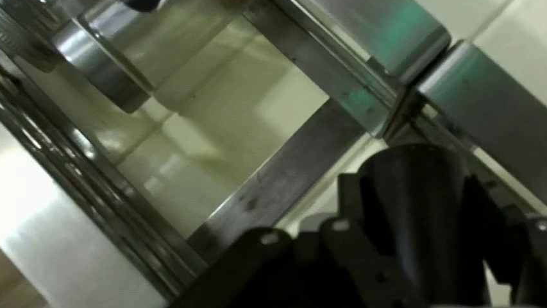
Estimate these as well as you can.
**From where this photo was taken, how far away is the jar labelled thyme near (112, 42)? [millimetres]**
198 millimetres from the camera.

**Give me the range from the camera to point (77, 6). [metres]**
0.210 metres or so.

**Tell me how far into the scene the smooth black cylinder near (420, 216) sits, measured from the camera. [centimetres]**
I'd say 13.9 centimetres.

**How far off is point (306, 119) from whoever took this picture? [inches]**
Looks like 9.4 inches.

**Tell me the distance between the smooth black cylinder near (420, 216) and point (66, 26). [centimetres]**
Best guess: 15.8 centimetres.

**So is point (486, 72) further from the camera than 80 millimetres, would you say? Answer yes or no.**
Yes.

